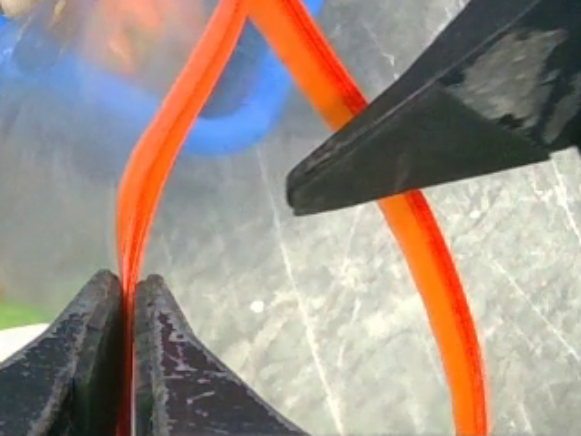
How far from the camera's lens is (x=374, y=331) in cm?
48.9

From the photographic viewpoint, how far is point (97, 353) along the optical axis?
10.1 cm

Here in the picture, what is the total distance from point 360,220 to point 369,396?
11.2 cm

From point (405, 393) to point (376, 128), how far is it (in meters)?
0.325

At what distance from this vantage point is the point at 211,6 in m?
0.187

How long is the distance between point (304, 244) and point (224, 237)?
0.052m

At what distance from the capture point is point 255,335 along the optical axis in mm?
454

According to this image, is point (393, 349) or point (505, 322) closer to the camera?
point (393, 349)

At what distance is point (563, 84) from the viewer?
19.2cm

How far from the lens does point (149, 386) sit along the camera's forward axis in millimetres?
89

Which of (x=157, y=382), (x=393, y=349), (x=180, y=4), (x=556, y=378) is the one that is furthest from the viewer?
(x=556, y=378)

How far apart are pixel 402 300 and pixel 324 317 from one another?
0.057 m

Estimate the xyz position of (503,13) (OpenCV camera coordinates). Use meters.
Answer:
(0.043, -0.043, 0.171)

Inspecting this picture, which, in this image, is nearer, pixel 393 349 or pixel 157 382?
pixel 157 382

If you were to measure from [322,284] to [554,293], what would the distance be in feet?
0.564

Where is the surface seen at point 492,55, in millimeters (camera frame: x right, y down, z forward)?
(42, -35, 175)

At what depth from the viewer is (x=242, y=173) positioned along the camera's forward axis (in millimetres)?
492

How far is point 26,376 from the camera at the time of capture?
89mm

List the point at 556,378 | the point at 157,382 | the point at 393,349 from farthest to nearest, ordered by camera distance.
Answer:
the point at 556,378 → the point at 393,349 → the point at 157,382

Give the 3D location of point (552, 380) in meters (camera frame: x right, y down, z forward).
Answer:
(0.162, 0.102, 0.530)

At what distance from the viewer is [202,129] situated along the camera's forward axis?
1.126ft

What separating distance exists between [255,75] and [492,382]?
25.7 centimetres
